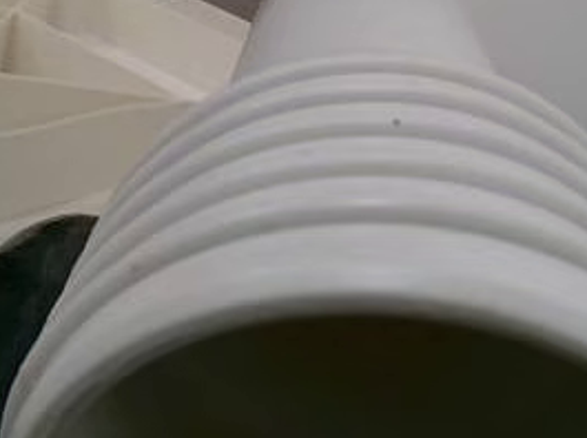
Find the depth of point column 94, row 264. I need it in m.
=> 0.061 meters.
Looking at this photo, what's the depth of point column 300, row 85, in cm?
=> It's 6.4 centimeters away.
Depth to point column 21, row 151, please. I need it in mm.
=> Depth: 278 millimeters.
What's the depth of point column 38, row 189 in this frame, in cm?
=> Roughly 27.7 centimeters.
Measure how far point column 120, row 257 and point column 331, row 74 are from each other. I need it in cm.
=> 2.0 centimeters or so.
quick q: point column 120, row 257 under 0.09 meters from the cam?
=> yes
